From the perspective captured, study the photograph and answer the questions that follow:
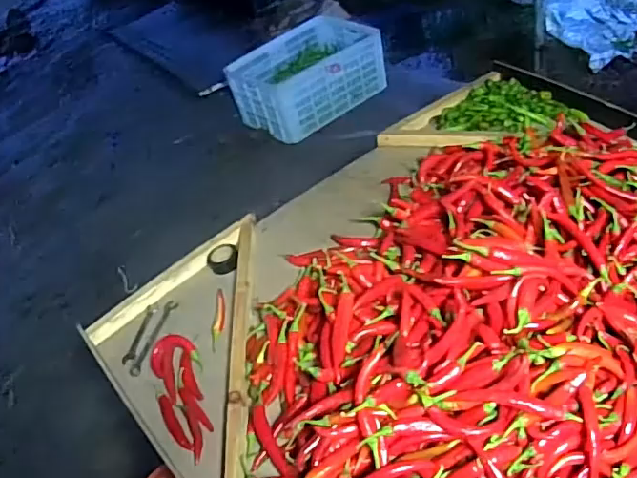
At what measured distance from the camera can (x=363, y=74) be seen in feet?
8.460

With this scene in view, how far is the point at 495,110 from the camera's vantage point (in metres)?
1.293

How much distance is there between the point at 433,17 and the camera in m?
4.641

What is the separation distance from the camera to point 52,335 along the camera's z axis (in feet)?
6.579

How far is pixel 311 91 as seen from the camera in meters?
2.427

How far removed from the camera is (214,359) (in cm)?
92.6

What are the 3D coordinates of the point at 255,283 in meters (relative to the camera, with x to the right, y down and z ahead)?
(-0.110, 0.077, 1.028)

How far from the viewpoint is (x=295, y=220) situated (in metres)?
1.159

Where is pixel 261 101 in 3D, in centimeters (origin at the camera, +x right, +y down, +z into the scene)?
(-25.3, -61.1, 253.7)

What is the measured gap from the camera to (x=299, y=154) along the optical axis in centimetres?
259.7

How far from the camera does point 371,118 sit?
2.684 meters
